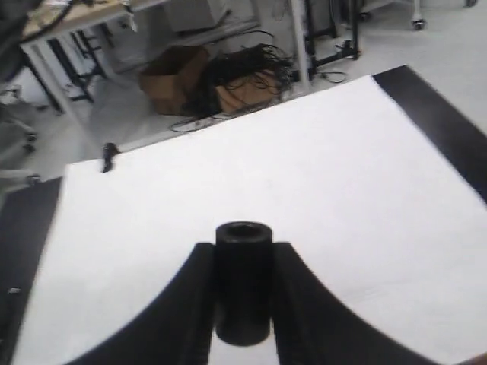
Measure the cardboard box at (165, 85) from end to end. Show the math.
Physical size ≈ 41.3 cm
Opposite edges: (156, 108), (183, 46)
Apparent size = √((183 - 156)² + (108 - 46)²) = 68 px
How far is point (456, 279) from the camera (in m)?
0.399
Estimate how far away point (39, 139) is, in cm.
241.1
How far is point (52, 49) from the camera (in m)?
2.470
